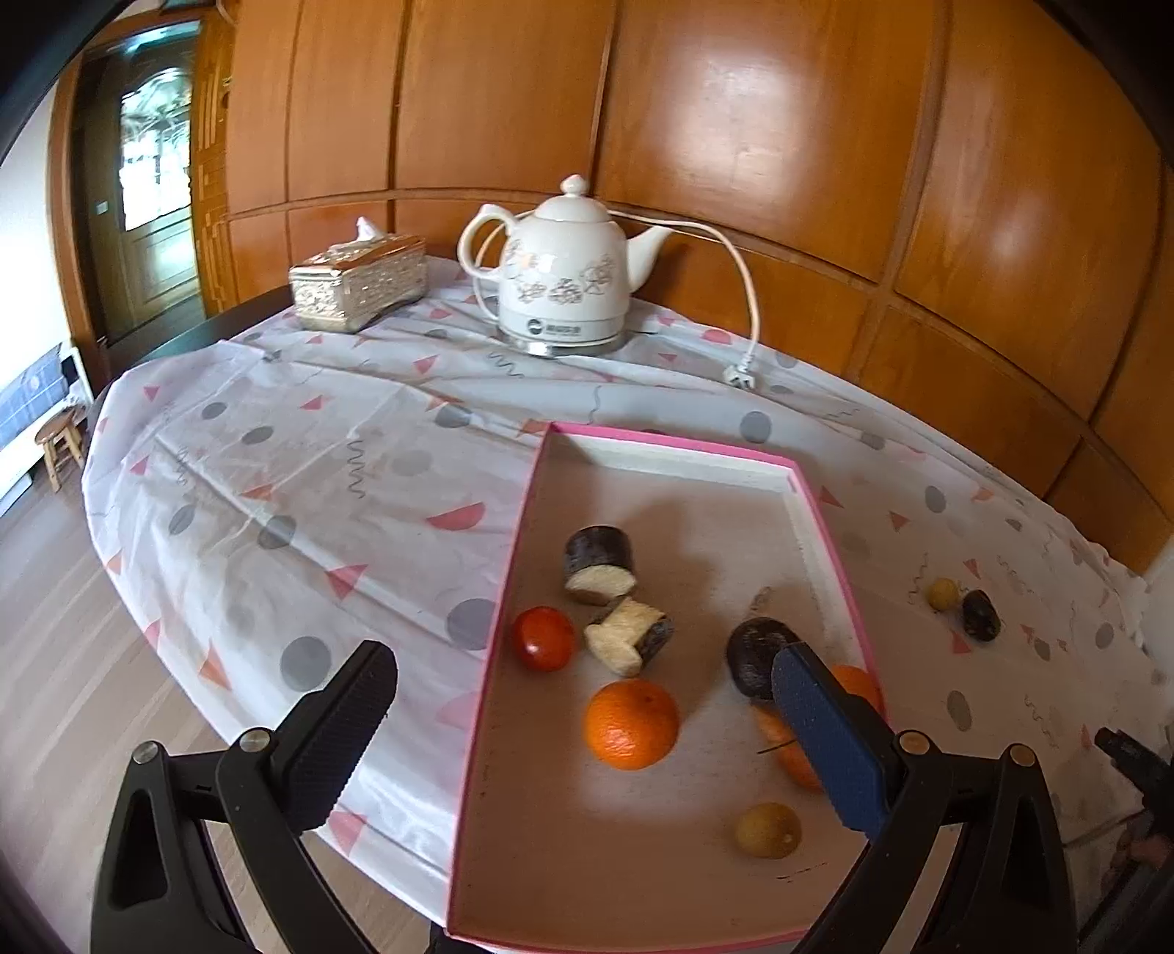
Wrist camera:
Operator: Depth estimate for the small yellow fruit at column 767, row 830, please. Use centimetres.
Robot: 13.4 cm.
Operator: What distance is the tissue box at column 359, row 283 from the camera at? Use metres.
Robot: Maybe 0.452 m.
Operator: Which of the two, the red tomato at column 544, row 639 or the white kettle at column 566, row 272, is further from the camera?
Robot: The white kettle is deeper.
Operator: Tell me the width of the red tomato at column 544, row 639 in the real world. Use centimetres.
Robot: The red tomato at column 544, row 639: about 2.7 cm.
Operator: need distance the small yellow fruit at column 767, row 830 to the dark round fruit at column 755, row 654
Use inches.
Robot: About 3.3 in.
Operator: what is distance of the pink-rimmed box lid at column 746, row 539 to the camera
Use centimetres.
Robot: Around 28.2 cm.
